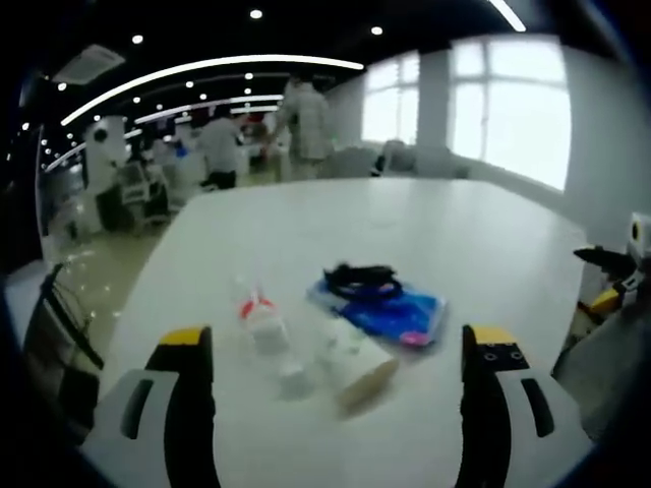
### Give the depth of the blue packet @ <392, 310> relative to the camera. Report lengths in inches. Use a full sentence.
Looking through the camera, the blue packet @ <392, 310> is about 11.2 in away.

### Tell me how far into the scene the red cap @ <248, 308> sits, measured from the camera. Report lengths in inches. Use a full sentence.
The red cap @ <248, 308> lies at roughly 9.4 in from the camera.

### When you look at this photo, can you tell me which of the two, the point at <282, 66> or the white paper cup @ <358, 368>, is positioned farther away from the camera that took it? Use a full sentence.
Measured from the camera, the farther of the point at <282, 66> and the white paper cup @ <358, 368> is the point at <282, 66>.

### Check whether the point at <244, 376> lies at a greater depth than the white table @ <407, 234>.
nope

